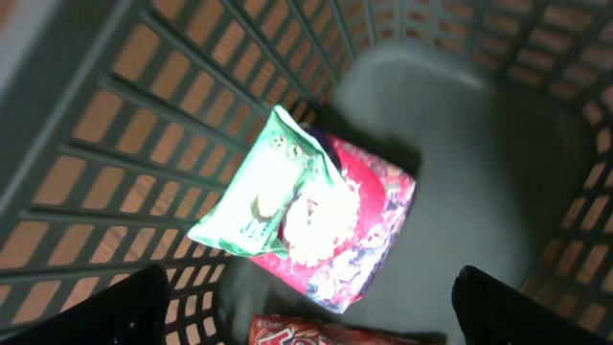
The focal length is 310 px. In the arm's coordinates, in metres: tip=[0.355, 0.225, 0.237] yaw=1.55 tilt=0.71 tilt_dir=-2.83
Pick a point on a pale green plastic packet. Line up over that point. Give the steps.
Pale green plastic packet: pixel (285, 162)
Where the gripper would land: (361, 257)
Gap right in the picture ≈ -0.051 m
Gap up in the picture ≈ 0.071 m
Picture right, in the arm's axes = (cos(yaw), sin(yaw)) = (cos(1.55), sin(1.55)) = (0.021, 1.000)
Picture up, in the arm's axes = (-sin(yaw), cos(yaw)) = (-1.000, 0.021)
Move = gap right × picture right + gap up × picture up = -0.051 × (0.021, 1.000) + 0.071 × (-1.000, 0.021) = (-0.072, -0.050) m
Goal = tip + move = (0.355, 0.225) + (-0.072, -0.050) = (0.283, 0.175) m
Distance to move = √((-0.072)² + (-0.050)²) = 0.088 m
Lined up before the move (within 0.02 m)? 0.088 ≥ 0.02, so no
